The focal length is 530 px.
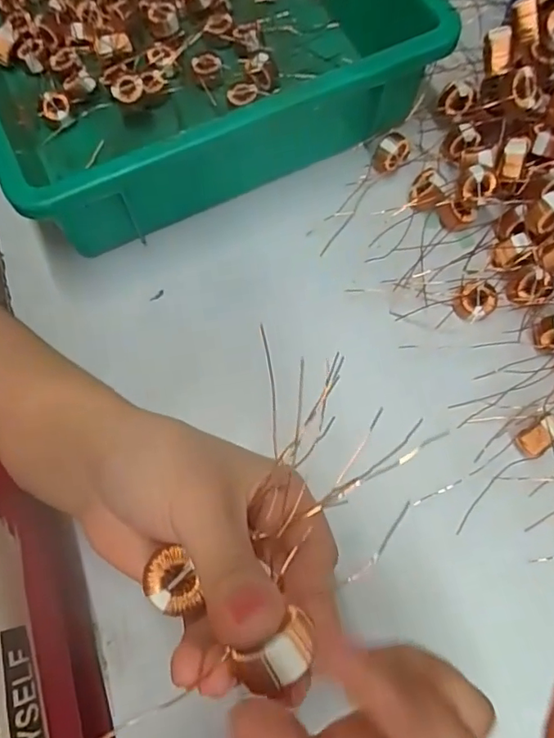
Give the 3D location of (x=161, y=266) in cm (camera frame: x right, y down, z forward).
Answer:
(-7.8, -6.9, 37.1)

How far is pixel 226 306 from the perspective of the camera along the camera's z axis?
1.180ft

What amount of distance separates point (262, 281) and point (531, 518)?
8.66 inches

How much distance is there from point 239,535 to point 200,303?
0.216 metres

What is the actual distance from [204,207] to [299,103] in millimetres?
97

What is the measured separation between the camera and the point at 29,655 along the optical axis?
0.200 m

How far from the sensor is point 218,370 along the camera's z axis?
0.359 meters

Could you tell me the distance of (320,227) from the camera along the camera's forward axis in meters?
0.371

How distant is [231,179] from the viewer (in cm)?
36.7

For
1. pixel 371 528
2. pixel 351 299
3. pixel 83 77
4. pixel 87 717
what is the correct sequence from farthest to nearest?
pixel 83 77, pixel 351 299, pixel 371 528, pixel 87 717

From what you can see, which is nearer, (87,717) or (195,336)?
(87,717)

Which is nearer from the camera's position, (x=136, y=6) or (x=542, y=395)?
(x=542, y=395)

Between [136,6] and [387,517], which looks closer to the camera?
[387,517]

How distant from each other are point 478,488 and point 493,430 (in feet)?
0.128

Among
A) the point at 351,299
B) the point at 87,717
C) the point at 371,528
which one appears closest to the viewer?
the point at 87,717

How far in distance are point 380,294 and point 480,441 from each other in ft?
0.366

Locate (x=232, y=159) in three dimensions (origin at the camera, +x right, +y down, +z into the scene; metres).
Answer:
(-0.027, -0.130, 0.344)

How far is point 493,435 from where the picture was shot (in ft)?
1.030

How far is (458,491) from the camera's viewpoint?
0.973 feet

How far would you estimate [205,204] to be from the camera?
381mm

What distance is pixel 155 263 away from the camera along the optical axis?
373 millimetres

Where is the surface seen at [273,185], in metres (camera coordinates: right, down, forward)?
(-0.002, -0.130, 0.392)

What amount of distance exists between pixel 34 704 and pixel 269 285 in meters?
0.262
